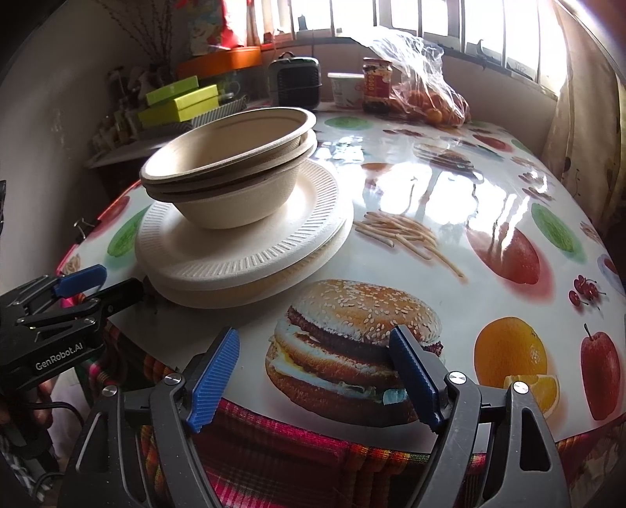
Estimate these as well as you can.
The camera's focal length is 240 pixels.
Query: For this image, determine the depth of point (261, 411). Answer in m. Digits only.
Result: 0.100
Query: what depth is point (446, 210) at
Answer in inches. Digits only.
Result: 7.7
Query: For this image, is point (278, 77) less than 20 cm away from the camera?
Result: no
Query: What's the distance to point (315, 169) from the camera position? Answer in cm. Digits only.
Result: 20.6
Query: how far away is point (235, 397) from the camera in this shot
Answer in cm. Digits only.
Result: 10.5
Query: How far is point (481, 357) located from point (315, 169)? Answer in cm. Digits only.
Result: 19.5
